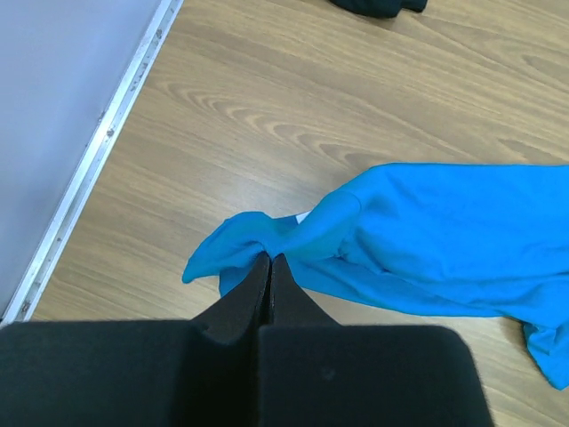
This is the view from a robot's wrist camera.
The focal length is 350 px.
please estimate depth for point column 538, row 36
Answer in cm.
36.3 centimeters.
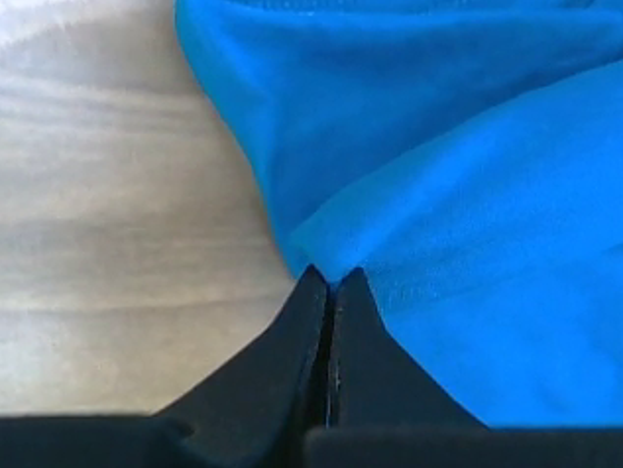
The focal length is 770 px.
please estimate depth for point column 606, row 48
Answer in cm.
20.6 centimeters.
